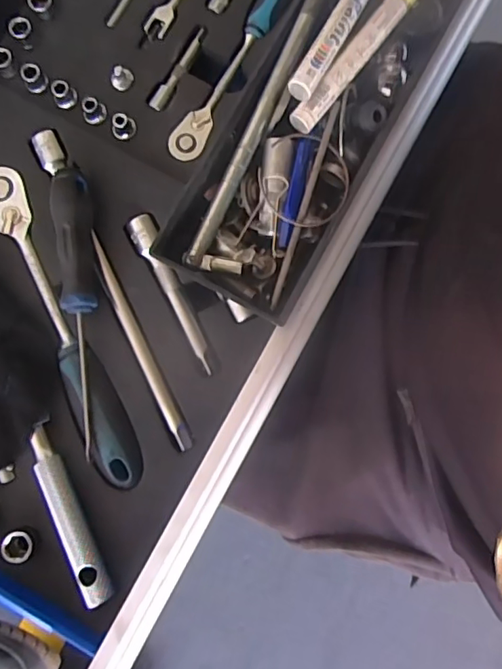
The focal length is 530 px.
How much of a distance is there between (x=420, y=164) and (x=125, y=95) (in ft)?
0.750

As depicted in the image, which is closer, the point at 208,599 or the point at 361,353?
the point at 361,353

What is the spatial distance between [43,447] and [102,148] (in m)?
0.211

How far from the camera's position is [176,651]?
112.4 centimetres

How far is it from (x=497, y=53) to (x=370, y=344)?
0.863ft

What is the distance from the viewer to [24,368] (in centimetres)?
35.1

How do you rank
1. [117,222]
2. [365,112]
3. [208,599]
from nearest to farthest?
[365,112], [117,222], [208,599]

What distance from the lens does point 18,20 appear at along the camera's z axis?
0.388 metres

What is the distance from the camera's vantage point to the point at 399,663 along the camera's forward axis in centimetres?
112.4

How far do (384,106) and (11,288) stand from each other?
10.81 inches

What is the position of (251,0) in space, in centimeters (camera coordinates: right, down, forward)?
(0.0, -25.1, 39.8)

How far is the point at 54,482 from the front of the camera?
341mm

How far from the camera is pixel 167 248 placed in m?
0.326

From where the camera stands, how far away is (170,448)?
35.3 centimetres

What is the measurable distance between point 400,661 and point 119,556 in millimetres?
1034

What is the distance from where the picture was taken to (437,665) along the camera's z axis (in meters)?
1.109

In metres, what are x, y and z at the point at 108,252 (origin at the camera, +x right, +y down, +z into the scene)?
(-0.101, -0.058, 0.374)

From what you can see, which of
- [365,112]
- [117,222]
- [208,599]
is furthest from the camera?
[208,599]

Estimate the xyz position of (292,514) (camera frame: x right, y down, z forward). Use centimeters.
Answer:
(3.1, 13.3, 39.0)

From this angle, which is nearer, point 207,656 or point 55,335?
point 55,335

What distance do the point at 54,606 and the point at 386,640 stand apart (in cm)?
102.1

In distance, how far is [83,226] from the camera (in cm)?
35.5

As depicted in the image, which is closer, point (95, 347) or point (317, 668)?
point (95, 347)
